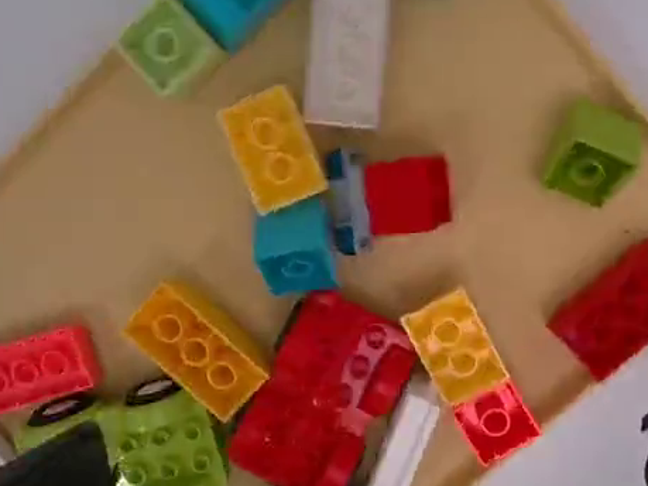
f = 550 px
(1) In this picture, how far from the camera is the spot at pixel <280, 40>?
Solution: 0.260 metres
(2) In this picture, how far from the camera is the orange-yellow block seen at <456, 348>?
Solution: 0.246 metres
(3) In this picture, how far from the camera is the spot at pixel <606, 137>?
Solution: 0.223 metres
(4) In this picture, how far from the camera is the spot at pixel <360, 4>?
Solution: 0.241 metres
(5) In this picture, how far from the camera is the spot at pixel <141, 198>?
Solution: 0.277 metres
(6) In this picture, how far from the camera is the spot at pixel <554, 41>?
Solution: 0.245 metres
